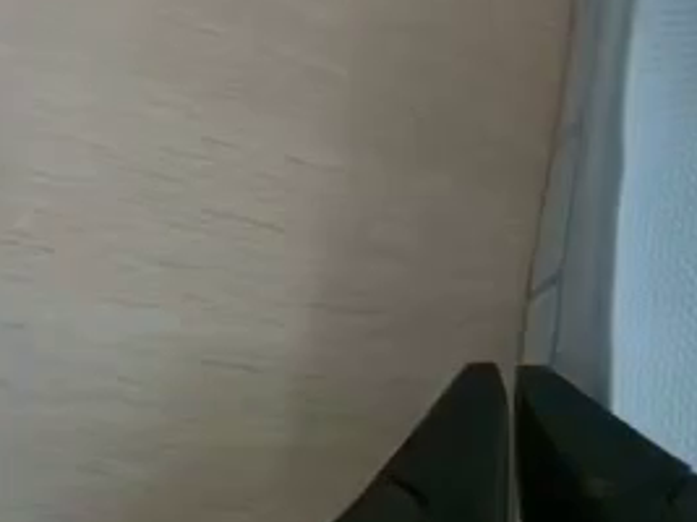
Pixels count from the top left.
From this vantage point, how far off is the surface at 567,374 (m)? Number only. 0.119
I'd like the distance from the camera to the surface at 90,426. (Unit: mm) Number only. 118
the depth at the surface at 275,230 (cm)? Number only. 13.0
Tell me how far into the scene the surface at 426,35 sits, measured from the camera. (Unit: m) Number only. 0.143
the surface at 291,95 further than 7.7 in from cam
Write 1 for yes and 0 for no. 0
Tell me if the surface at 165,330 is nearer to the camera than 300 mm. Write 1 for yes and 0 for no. 1
